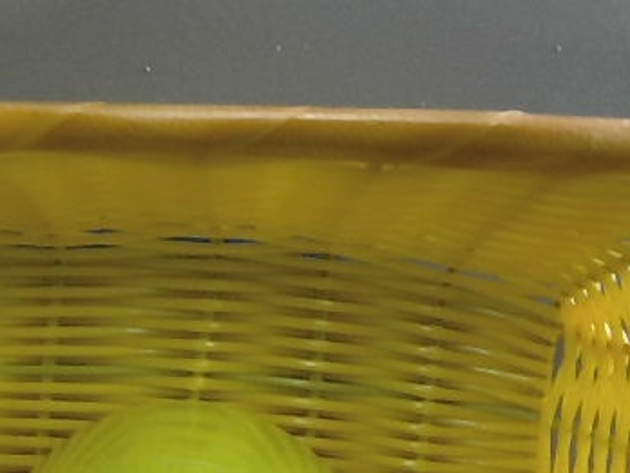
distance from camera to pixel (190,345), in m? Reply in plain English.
The range from the camera to pixel (190,345) is 0.229 m.

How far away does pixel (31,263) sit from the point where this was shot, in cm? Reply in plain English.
From where the picture was taken, pixel (31,263) is about 22.9 cm away.

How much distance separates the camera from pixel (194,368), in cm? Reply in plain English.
The estimated depth of pixel (194,368) from the camera is 22.9 cm.

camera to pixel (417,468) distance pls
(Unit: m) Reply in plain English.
Pixel (417,468) appears at a camera distance of 0.233 m.

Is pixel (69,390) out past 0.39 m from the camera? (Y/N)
N

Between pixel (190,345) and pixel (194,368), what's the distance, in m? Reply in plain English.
Pixel (190,345) and pixel (194,368) are 0.007 m apart.

